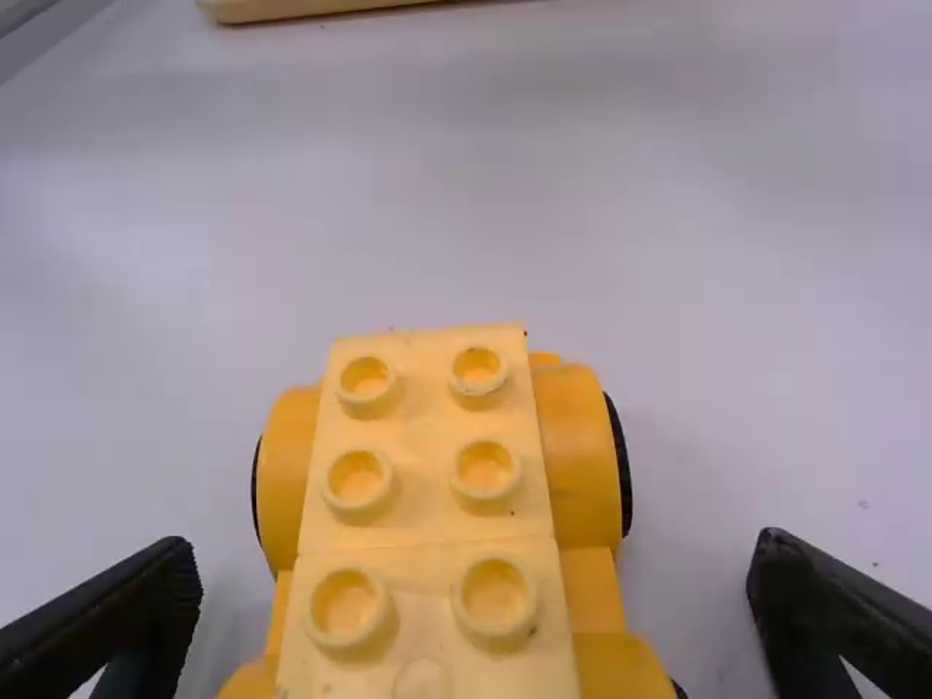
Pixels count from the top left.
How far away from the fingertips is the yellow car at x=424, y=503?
3.1 cm from the fingertips.

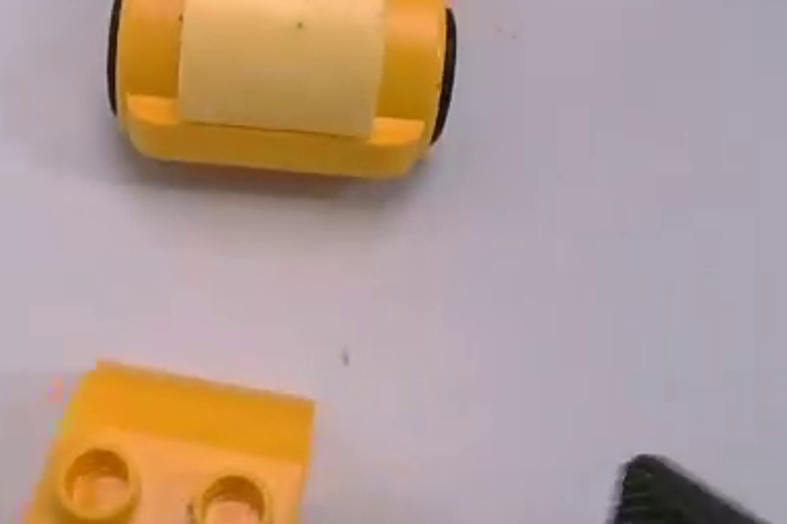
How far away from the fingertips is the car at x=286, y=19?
7.2 cm from the fingertips.

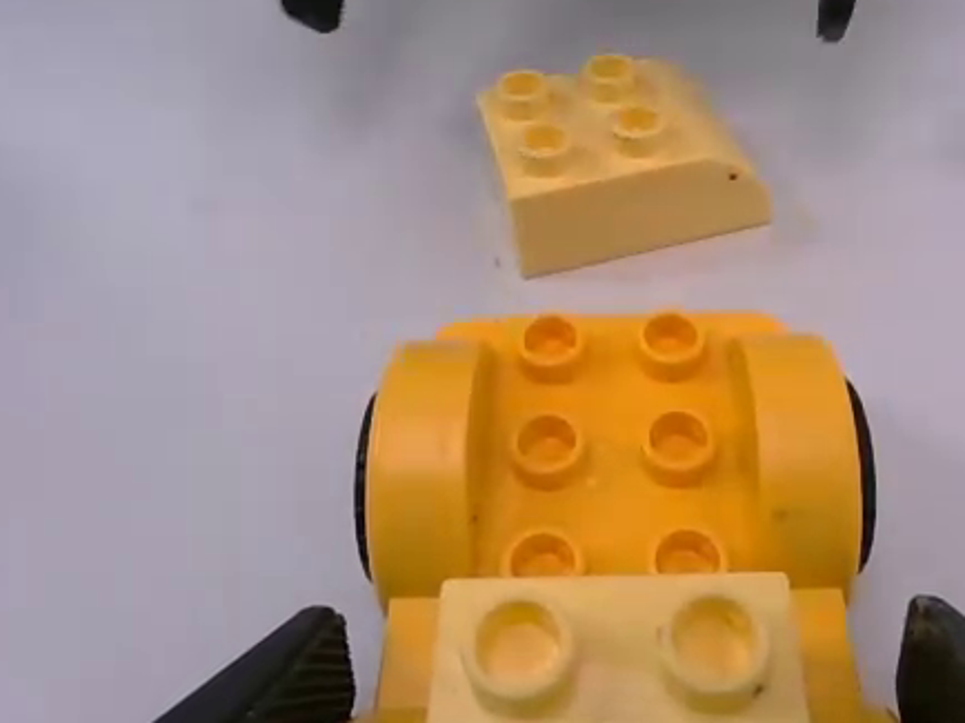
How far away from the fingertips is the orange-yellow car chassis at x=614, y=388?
3.2 cm from the fingertips.

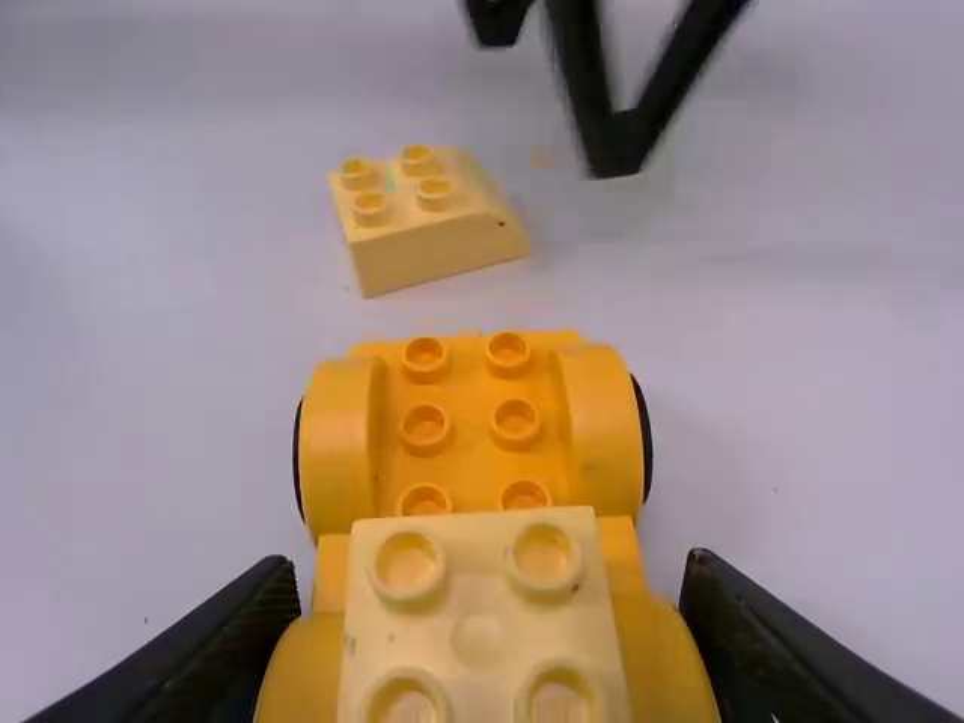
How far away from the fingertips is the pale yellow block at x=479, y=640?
2.8 cm from the fingertips.

